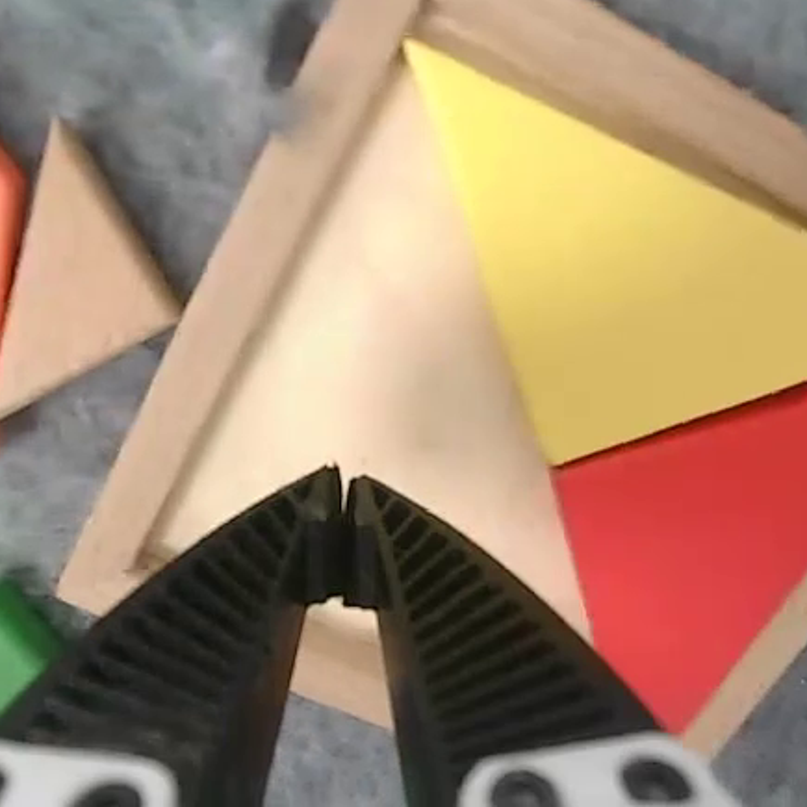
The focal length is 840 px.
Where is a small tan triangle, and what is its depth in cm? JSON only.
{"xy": [71, 281], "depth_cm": 13.1}
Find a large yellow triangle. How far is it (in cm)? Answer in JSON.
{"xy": [629, 281], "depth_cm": 13.2}
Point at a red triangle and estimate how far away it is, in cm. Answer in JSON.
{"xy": [720, 537], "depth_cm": 14.7}
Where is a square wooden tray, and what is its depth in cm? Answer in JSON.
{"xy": [247, 281], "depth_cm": 13.5}
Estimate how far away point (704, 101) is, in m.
0.12
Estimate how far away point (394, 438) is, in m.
0.15
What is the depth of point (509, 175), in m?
0.13
